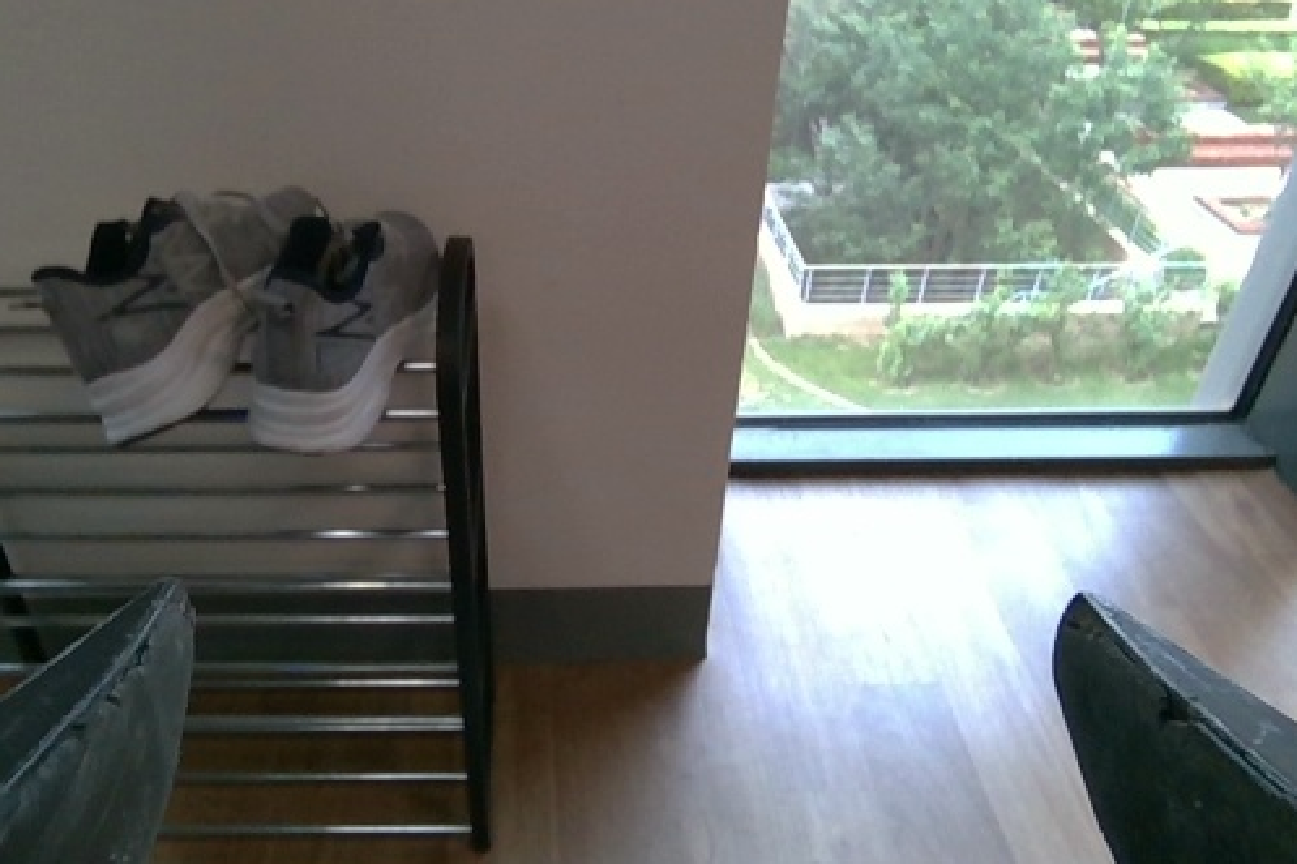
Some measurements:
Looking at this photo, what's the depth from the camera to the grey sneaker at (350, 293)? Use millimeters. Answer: 605
